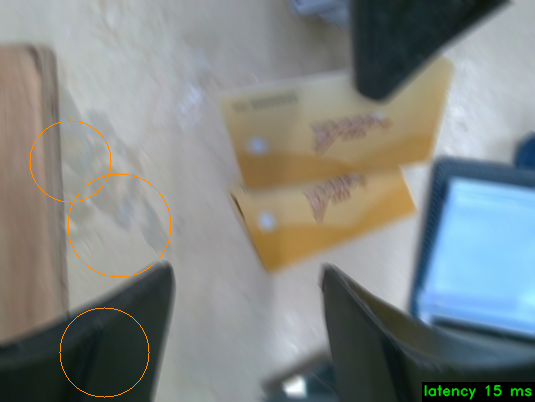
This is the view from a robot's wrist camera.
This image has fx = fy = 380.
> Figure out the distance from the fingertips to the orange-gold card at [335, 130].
Something like 2.8 in.
